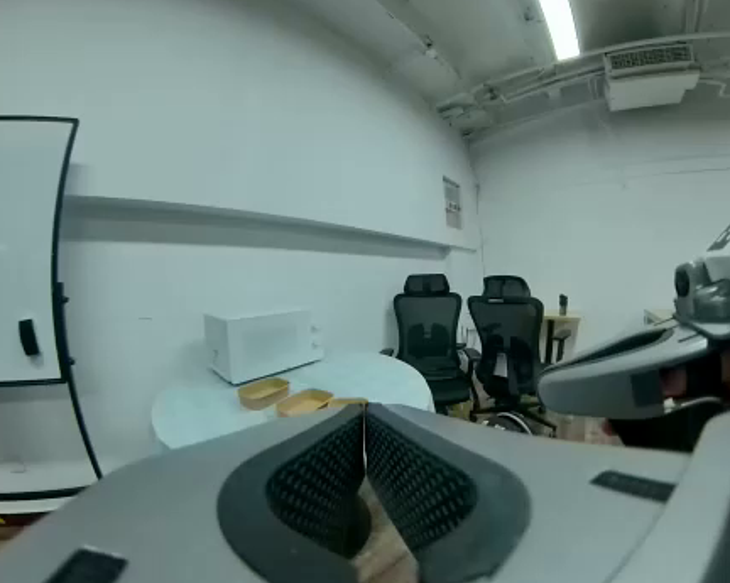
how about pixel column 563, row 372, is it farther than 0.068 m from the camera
yes

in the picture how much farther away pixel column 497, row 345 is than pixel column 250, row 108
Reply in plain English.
The gap is 0.52 m.

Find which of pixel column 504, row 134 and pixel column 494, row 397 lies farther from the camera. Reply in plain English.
Pixel column 504, row 134.

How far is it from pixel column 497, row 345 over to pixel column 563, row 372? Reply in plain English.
About 1.71 m, straight-line.

